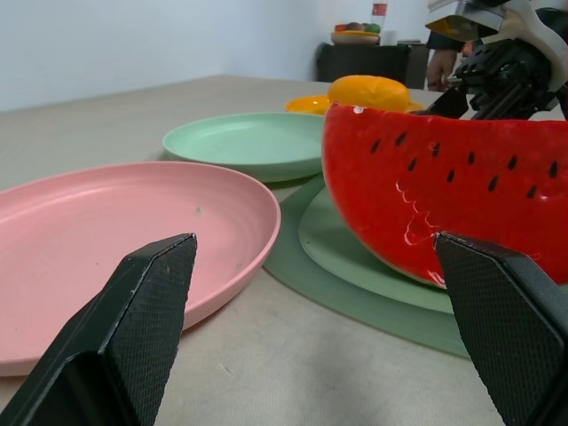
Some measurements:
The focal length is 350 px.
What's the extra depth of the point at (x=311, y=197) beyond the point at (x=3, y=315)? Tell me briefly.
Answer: Around 10.1cm, I think.
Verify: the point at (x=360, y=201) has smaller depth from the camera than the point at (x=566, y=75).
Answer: yep
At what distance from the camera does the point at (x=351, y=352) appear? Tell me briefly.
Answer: About 14.2cm from the camera.
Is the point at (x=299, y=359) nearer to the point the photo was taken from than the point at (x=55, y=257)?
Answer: yep
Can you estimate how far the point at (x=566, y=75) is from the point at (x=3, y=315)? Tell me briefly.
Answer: The distance is about 36.7cm.
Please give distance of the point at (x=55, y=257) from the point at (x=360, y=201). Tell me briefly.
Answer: Somewhere around 17.8cm.
